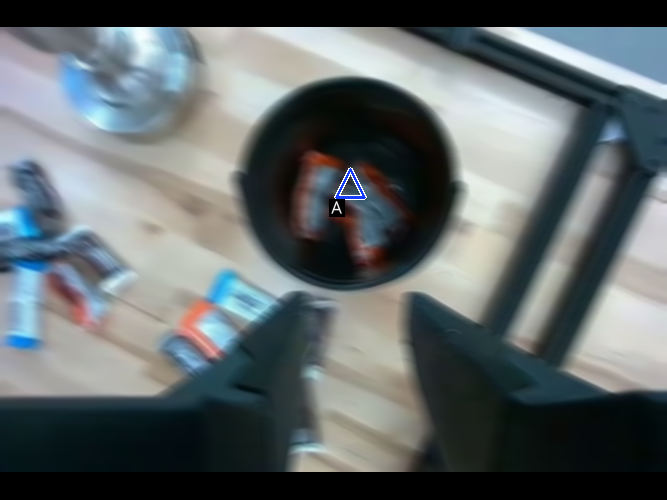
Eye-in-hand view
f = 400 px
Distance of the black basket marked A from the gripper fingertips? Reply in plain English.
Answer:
11.1 inches, roughly.
